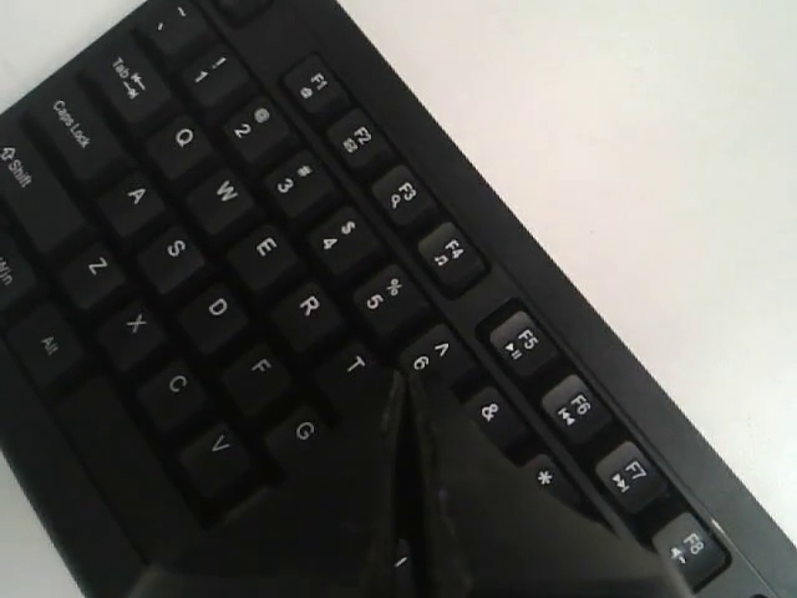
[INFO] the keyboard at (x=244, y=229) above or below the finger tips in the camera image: above
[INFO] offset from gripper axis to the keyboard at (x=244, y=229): 4.1 cm left; 2.8 cm up
